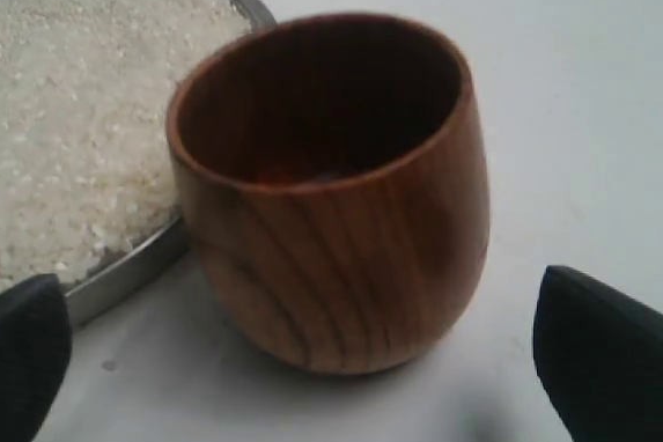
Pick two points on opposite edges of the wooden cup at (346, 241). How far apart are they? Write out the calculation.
Physical size: about 9.3 cm
Endpoints: (302, 20), (372, 371)
Size in the image = sqrt((372 - 302)^2 + (371 - 20)^2) = 358 px
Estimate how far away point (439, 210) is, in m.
0.122
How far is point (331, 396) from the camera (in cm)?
15.6
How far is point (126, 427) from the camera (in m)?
0.159
